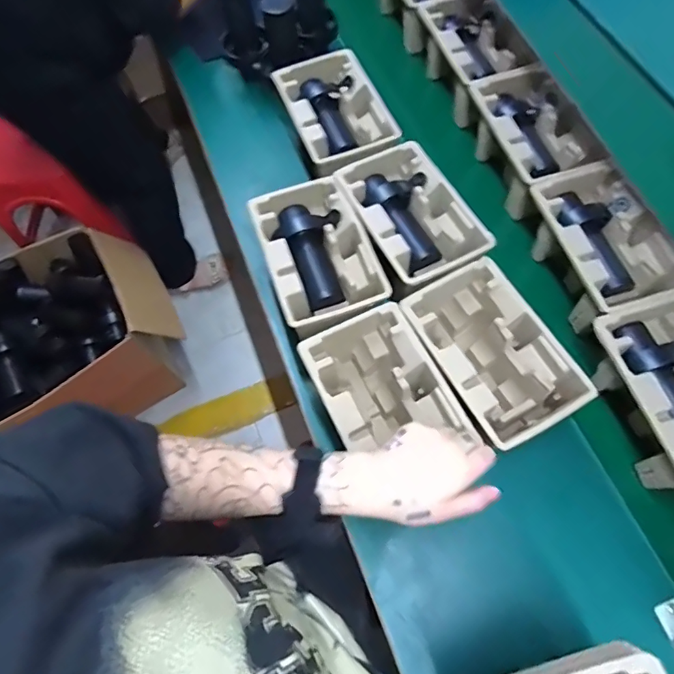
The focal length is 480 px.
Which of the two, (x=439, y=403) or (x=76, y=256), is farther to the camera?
(x=76, y=256)

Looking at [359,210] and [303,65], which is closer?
[359,210]

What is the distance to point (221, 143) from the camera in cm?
101.2

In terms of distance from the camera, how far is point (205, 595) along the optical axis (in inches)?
9.53

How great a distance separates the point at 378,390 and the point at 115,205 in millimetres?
1211

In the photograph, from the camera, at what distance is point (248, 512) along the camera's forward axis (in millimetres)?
399

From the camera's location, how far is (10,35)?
0.957 metres

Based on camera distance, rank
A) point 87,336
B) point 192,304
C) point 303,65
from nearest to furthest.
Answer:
point 303,65
point 87,336
point 192,304

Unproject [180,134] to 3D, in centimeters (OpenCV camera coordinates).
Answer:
(-61.5, -79.7, 187.9)

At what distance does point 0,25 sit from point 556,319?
118.1 centimetres

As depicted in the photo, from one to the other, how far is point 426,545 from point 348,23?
48.38 inches

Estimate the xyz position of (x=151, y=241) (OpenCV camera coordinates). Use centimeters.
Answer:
(-63.3, -32.6, 162.9)

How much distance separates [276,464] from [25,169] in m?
1.251

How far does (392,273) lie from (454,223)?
135mm

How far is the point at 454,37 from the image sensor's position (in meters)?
0.849

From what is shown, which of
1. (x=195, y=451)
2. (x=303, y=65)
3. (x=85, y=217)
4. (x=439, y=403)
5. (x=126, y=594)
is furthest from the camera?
(x=85, y=217)

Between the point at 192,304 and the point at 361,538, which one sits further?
the point at 192,304

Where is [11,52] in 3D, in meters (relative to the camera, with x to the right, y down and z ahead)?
(-0.677, -0.591, 0.991)

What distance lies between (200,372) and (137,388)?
23.4cm

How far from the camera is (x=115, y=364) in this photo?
3.890ft

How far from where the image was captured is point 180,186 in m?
1.842

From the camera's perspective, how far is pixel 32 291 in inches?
48.42

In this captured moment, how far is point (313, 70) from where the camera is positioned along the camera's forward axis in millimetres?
826
